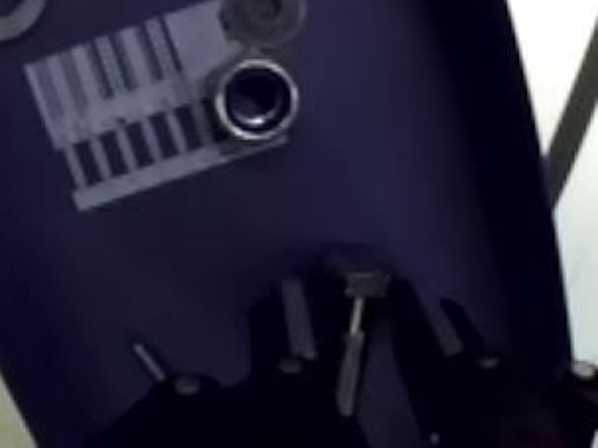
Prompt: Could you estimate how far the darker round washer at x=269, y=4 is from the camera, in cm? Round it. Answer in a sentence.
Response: The depth of the darker round washer at x=269, y=4 is 16 centimeters.

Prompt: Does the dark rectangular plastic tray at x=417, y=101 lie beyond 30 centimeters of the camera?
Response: no

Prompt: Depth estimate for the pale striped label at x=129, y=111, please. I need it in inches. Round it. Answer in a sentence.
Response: Measured from the camera, the pale striped label at x=129, y=111 is 6 inches away.

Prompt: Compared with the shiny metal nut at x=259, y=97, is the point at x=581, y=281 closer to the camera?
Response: no

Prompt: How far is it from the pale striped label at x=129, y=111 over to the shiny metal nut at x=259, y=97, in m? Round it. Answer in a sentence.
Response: Measured in 3D, the distance from the pale striped label at x=129, y=111 to the shiny metal nut at x=259, y=97 is 0.03 meters.

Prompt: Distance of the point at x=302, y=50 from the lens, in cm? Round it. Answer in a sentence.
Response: The distance between the lens and the point at x=302, y=50 is 17 centimeters.

